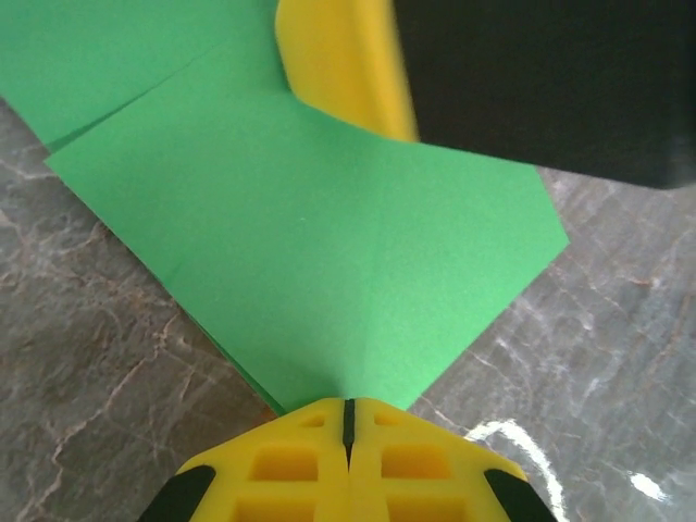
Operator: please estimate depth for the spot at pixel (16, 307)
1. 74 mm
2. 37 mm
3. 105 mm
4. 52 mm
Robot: 1. 74 mm
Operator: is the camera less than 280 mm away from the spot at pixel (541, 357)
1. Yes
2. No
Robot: 1. Yes
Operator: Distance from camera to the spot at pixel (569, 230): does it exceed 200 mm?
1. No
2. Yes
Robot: 1. No
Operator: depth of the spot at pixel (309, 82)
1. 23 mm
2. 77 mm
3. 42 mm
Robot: 2. 77 mm
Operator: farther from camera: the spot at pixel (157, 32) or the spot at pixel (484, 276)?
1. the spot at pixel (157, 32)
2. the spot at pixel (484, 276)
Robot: 2. the spot at pixel (484, 276)
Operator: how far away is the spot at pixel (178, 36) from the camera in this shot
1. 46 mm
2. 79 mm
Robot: 2. 79 mm
